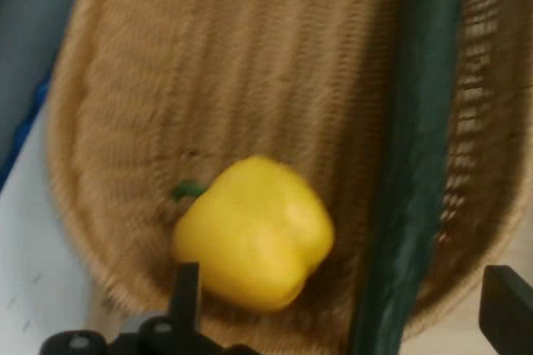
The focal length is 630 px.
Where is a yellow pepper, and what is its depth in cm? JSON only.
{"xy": [258, 231], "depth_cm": 32.0}
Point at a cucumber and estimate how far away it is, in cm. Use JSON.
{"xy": [409, 199], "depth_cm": 32.2}
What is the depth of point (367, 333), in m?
0.297
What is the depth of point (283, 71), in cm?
42.3
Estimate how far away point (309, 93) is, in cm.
41.7
